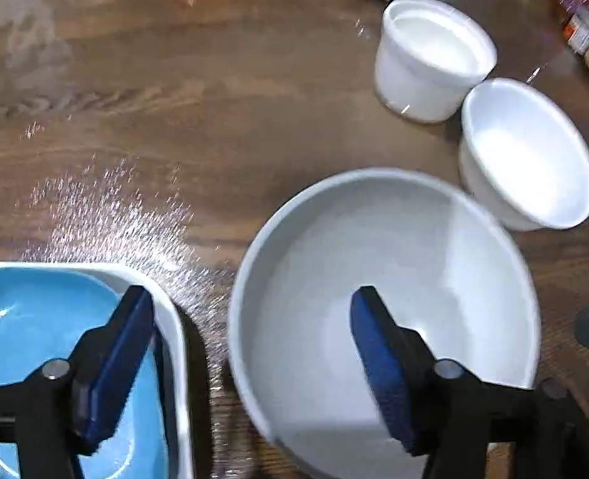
Q: please estimate depth for the surface at (394, 161)
[A] 25 cm
[B] 12 cm
A: [A]
Q: Depth of the surface at (475, 310) from the viewer?
[A] 8 cm
[B] 5 cm
[C] 18 cm
[D] 12 cm
A: [C]
Q: Compute the depth of the surface at (336, 240) in camera coordinates.
[A] 8 cm
[B] 18 cm
A: [B]
Q: Of the surface at (416, 96) and the surface at (173, 332), which sits deeper in the scene?
[A] the surface at (416, 96)
[B] the surface at (173, 332)
A: [A]
